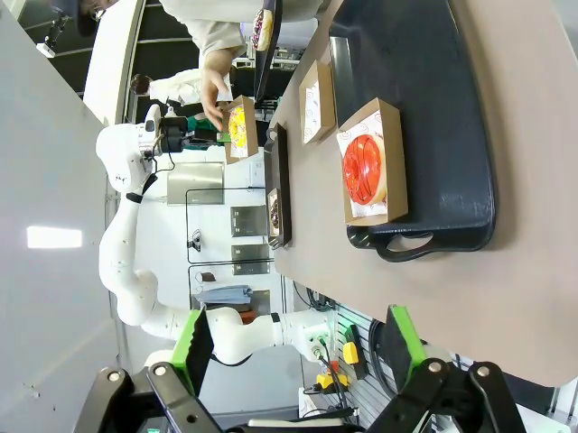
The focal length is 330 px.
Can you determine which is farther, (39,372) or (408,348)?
(39,372)

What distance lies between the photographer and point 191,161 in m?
4.32

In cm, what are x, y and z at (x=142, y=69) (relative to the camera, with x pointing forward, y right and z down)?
(403.1, -218.3, -224.1)

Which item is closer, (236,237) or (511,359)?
(511,359)

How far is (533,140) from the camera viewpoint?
19.1 centimetres

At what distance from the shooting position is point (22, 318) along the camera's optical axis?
5.536ft

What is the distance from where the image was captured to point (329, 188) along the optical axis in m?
0.63

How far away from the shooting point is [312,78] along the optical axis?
0.61m

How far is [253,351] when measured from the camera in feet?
3.29

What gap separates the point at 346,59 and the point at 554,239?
430 mm

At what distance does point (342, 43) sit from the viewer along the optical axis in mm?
492

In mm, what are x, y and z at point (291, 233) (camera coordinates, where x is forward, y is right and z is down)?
(958, -6, 27)

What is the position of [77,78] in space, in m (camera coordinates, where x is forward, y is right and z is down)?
(3.630, -3.075, -2.065)

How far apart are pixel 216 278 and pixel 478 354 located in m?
4.20

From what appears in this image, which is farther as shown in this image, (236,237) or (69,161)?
(236,237)

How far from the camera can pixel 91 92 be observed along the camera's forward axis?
3635 mm

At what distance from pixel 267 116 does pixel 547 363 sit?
3303 mm

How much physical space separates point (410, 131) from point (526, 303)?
0.22 meters

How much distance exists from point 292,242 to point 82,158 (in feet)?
10.09

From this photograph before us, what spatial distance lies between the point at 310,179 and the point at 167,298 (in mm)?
3864

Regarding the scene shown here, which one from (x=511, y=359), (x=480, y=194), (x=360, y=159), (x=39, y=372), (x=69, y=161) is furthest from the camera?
(x=69, y=161)

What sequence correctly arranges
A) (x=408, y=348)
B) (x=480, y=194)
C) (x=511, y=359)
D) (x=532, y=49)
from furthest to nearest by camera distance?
(x=480, y=194), (x=511, y=359), (x=532, y=49), (x=408, y=348)

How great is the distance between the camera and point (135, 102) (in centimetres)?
411.3
